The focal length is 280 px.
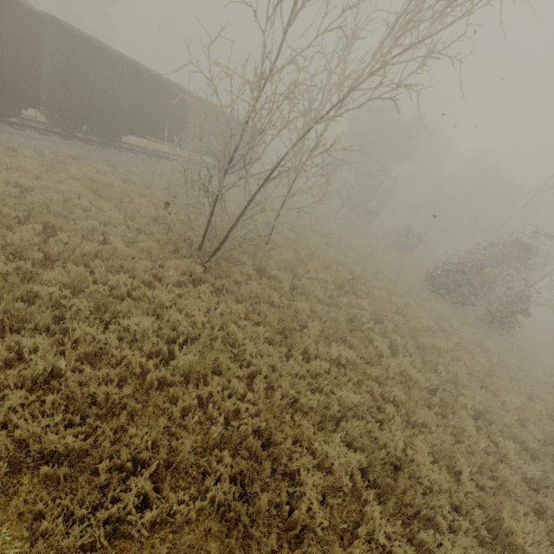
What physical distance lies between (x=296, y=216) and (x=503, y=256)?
15422mm

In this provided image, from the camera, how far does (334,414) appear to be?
6293mm

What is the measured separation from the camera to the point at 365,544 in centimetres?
406

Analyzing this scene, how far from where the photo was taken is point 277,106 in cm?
750

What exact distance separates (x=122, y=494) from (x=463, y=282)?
70.0 feet

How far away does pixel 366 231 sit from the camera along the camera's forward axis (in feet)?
107

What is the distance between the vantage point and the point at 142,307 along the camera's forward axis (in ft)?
20.6

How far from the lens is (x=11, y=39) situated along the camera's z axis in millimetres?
11039

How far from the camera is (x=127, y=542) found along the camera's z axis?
11.1 ft

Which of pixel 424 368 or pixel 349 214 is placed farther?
pixel 349 214

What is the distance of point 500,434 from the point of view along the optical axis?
795 centimetres

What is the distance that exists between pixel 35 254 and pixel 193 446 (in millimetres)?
5880

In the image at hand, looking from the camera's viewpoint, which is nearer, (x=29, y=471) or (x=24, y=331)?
(x=29, y=471)

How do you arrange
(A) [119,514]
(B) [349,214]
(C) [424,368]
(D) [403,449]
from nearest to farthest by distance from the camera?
(D) [403,449] < (A) [119,514] < (C) [424,368] < (B) [349,214]

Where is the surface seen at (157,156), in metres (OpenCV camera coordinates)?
(-8.71, -8.84, 20.28)

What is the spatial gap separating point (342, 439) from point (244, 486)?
7.35 feet

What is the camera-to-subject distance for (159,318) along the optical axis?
664 centimetres

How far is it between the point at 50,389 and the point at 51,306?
1.97 metres

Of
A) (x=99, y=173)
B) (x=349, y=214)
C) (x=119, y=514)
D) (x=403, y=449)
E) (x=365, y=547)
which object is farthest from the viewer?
(x=349, y=214)

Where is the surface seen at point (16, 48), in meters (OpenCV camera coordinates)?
(-10.59, -9.32, 11.27)

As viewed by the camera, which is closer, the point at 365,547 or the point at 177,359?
the point at 365,547

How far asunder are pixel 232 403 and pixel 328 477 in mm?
2022

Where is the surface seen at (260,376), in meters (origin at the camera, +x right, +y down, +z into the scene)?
(-0.37, 2.28, 6.37)
